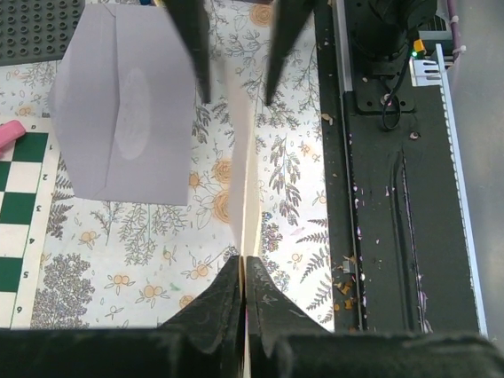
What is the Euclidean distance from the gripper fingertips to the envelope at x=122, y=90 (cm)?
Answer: 34.6 cm.
